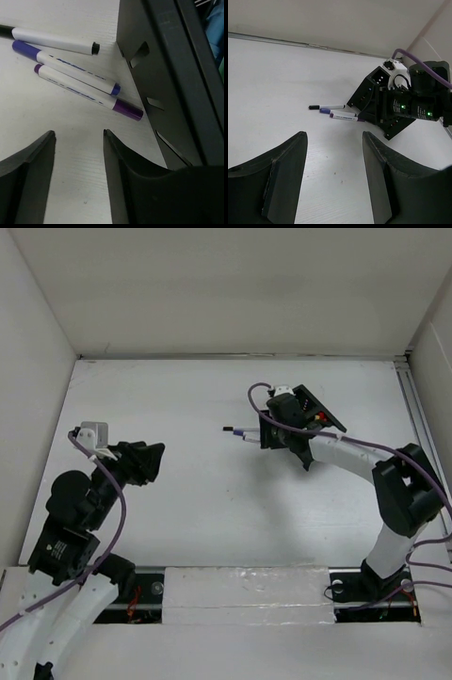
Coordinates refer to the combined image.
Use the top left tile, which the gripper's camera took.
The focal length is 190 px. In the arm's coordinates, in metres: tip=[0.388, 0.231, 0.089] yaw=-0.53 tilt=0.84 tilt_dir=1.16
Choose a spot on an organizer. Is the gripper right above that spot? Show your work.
Organizer: pixel (173, 73)
Spot straight below the gripper: (89, 124)
Gap right in the picture ≈ 0.049 m
Gap up in the picture ≈ 0.036 m
Picture right, in the arm's axes = (cos(yaw), sin(yaw)) = (cos(-0.53), sin(-0.53)) = (0.863, -0.506)
Picture up, in the arm's axes = (-sin(yaw), cos(yaw)) = (0.506, 0.863)
Move = gap right × picture right + gap up × picture up = 0.049 × (0.863, -0.506) + 0.036 × (0.506, 0.863) = (0.061, 0.006) m
Goal = tip + move = (0.388, 0.231) + (0.061, 0.006) = (0.449, 0.237) m
Length of the move = √(0.061² + 0.006²) = 0.061 m
Lined up (within 0.02 m)? 0.061 ≥ 0.02, so no
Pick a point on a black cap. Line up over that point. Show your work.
Black cap: pixel (0, 31)
Spot straight below the gripper: (89, 124)
Gap right in the picture ≈ -0.090 m
Gap up in the picture ≈ 0.100 m
Picture right, in the arm's axes = (cos(yaw), sin(yaw)) = (cos(-0.53), sin(-0.53)) = (0.863, -0.506)
Picture up, in the arm's axes = (-sin(yaw), cos(yaw)) = (0.506, 0.863)
Move = gap right × picture right + gap up × picture up = -0.090 × (0.863, -0.506) + 0.100 × (0.506, 0.863) = (-0.027, 0.132) m
Goal = tip + move = (0.388, 0.231) + (-0.027, 0.132) = (0.361, 0.363) m
Length of the move = √((-0.027)² + 0.132²) = 0.135 m
Lined up to begin with (within 0.02 m)? 0.135 ≥ 0.02, so no
